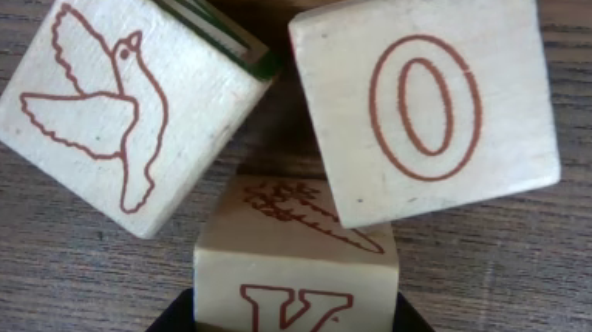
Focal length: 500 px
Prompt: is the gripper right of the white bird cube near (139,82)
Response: Yes.

